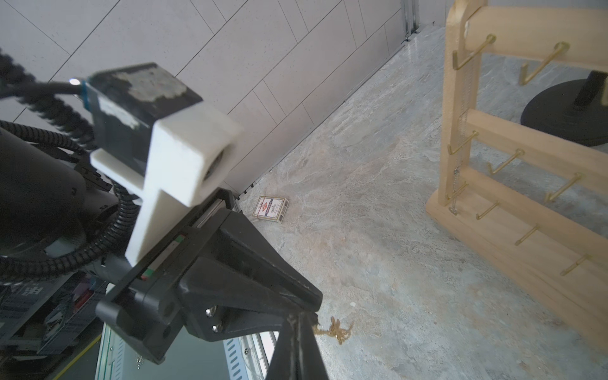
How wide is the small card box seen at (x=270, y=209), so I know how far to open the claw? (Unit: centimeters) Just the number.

6.1

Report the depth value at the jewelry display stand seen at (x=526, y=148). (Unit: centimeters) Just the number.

18.4

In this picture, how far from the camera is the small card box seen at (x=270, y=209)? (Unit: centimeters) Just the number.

55.8

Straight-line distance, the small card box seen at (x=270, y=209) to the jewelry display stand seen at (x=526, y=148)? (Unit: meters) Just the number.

0.461

